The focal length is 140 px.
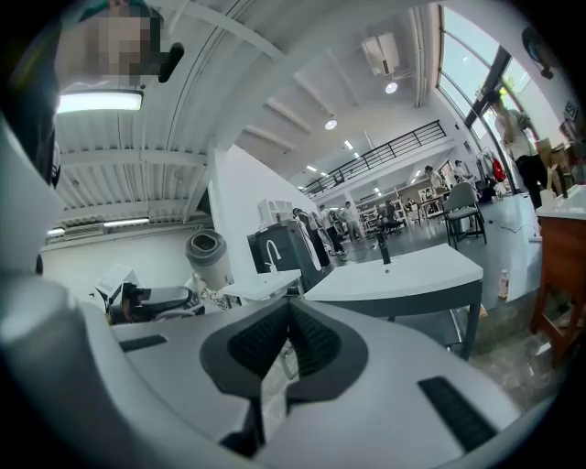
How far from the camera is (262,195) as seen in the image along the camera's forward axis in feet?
10.803

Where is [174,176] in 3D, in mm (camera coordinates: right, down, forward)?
(-2304, -1095, 2126)

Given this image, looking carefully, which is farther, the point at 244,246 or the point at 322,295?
the point at 244,246

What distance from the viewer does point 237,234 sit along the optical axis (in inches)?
65.75

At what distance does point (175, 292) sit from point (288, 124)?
757.8cm

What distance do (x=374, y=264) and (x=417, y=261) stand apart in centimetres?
25.6

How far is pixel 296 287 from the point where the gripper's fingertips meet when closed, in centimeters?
124.3

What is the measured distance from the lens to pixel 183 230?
3.937 meters

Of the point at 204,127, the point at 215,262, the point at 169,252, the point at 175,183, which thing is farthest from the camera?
the point at 169,252

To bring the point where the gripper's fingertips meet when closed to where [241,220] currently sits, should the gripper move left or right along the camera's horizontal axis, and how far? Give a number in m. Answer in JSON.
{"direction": "left", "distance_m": 0.661}

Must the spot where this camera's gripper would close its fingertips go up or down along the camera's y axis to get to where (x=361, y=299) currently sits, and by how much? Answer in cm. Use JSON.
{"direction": "down", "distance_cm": 20.8}

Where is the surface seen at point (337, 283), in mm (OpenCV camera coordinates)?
(241, 272, 683)

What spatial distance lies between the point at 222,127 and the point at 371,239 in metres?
5.138

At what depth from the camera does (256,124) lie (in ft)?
16.919

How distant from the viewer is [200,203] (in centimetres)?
328.6

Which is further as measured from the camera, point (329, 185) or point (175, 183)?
point (329, 185)

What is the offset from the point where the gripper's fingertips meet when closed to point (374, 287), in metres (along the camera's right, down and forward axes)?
(0.343, 0.173, 0.387)

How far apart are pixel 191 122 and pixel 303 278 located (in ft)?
8.271

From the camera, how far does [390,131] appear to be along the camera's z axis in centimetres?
465.1

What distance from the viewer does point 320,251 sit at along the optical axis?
309.9 cm

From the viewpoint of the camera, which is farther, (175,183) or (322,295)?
(175,183)

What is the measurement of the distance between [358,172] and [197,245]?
7408 millimetres

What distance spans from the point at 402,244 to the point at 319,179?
5.806 meters

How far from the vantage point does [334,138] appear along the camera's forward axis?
20.444 ft

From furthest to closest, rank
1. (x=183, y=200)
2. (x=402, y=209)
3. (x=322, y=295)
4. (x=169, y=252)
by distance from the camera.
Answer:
(x=402, y=209) > (x=169, y=252) > (x=183, y=200) > (x=322, y=295)

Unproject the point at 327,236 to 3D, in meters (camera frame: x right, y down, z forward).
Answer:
(0.812, 0.110, 3.079)

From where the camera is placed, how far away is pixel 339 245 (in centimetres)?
411.9
